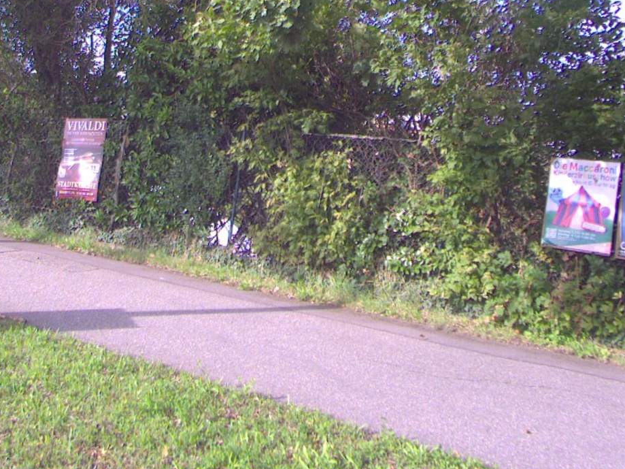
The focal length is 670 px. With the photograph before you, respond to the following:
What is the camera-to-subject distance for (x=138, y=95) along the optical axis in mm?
9319

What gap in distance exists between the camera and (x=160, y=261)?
8547 millimetres

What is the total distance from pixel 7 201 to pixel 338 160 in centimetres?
560

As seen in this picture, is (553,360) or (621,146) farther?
(621,146)

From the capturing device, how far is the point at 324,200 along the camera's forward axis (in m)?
7.83

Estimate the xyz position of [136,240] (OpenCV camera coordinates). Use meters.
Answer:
(-2.45, 0.09, 9.08)

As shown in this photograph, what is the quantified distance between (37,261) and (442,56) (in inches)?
206

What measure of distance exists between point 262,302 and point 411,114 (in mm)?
2806

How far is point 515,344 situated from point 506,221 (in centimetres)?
169

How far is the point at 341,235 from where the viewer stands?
25.8 feet

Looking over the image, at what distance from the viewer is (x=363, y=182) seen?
7.54 meters

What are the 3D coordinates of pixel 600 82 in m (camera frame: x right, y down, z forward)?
(2.84, -1.48, 7.13)

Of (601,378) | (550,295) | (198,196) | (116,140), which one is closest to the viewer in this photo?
(601,378)

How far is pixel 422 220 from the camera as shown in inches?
298

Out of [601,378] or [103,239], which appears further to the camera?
[103,239]

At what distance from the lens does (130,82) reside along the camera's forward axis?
440 inches

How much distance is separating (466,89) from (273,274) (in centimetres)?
296

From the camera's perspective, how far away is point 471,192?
7.10 meters

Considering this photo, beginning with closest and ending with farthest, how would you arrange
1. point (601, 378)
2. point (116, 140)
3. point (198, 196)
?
1. point (601, 378)
2. point (198, 196)
3. point (116, 140)

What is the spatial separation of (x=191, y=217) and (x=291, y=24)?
5187 mm

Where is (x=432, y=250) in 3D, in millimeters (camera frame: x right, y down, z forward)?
(1260, 161, 7511)

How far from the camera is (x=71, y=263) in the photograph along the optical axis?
8.02m

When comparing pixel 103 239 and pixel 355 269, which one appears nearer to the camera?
pixel 355 269
